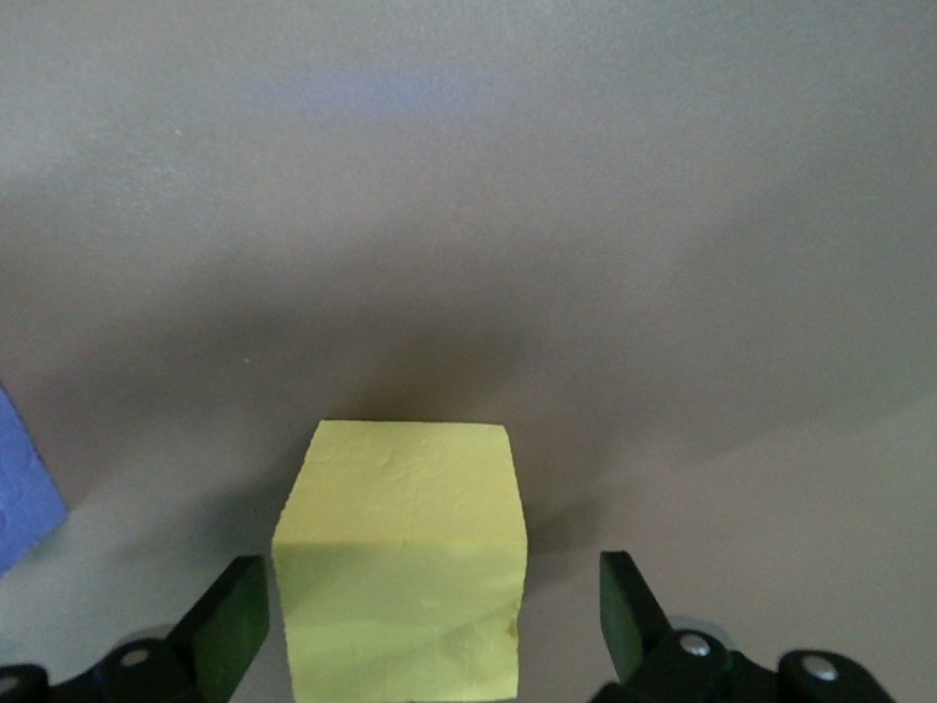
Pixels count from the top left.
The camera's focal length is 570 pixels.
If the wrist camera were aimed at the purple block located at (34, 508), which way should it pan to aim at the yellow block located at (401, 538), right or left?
right
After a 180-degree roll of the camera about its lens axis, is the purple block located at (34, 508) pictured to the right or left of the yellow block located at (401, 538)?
right
